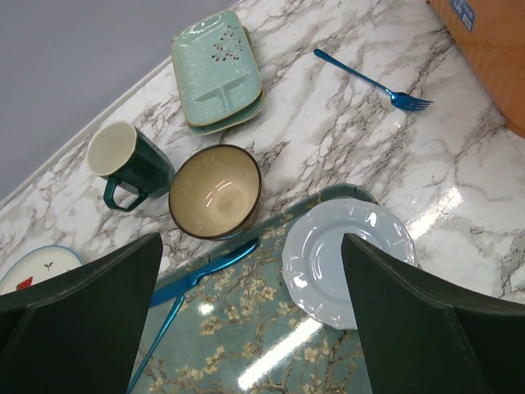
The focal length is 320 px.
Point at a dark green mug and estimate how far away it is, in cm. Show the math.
Position in the image: (120, 156)
Edges: (109, 125), (145, 197)
Span in pixels = √((145 − 109)² + (197 − 125)²) = 80 px
Actual span ≈ 11.3 cm
Depth = focal length × actual span ÷ span in pixels = 320 × 11.3 ÷ 80 = 45.2 cm
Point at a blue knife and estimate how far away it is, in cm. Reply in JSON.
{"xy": [175, 289], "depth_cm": 43.6}
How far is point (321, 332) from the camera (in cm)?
36.0
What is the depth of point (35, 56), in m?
0.519
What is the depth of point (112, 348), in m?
0.104
